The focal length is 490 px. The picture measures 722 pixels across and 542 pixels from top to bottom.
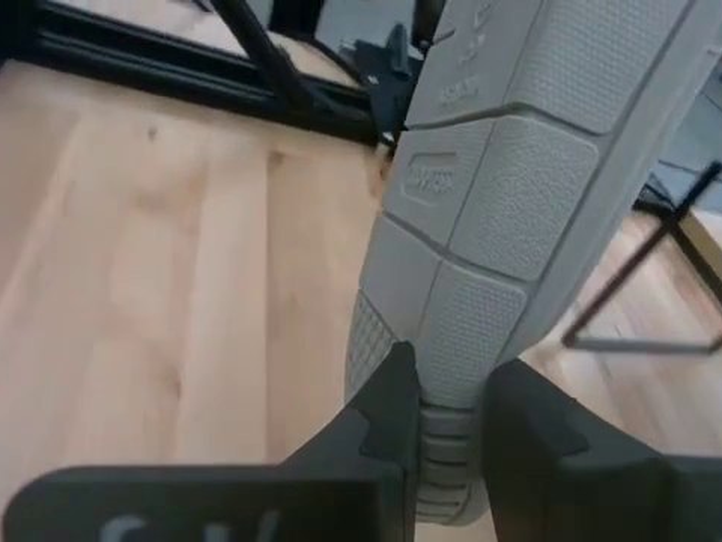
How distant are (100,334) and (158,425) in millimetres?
62

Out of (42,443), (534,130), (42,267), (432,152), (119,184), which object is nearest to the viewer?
(534,130)

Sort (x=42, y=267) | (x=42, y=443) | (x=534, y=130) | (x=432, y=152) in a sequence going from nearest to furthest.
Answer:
(x=534, y=130)
(x=432, y=152)
(x=42, y=443)
(x=42, y=267)

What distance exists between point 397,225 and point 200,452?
0.195 meters

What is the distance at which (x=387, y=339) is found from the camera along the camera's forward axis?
0.107 m

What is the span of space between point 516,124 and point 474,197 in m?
0.014

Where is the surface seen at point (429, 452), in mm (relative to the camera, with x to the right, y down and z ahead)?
(13, 35, 93)

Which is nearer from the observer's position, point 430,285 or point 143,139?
point 430,285

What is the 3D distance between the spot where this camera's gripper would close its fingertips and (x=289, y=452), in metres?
0.186

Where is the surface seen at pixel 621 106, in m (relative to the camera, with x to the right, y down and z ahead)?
(0.042, -0.027, 0.075)

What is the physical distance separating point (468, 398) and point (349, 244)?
30.3 cm

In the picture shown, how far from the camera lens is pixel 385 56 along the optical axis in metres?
0.577

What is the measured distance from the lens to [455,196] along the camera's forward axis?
9.2cm

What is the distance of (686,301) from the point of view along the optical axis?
50.7cm

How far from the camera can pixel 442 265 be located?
0.298 feet

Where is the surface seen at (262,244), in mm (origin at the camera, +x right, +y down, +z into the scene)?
(-70, -19, 359)

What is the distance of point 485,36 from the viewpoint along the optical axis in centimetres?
9.7

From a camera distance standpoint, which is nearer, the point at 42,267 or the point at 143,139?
the point at 42,267

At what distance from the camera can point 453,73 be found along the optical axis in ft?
0.351

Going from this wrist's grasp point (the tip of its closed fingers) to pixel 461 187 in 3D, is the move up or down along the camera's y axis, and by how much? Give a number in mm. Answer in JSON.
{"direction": "up", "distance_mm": 35}

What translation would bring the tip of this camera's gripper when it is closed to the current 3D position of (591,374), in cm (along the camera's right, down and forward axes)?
(16.9, 6.6, 27.4)

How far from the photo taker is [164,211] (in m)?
0.349

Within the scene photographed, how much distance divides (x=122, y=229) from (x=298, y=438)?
17.7 centimetres

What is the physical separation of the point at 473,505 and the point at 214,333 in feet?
0.743

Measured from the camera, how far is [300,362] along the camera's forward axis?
11.99 inches

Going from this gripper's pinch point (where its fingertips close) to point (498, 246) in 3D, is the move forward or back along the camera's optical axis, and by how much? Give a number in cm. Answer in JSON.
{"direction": "back", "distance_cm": 2.4}
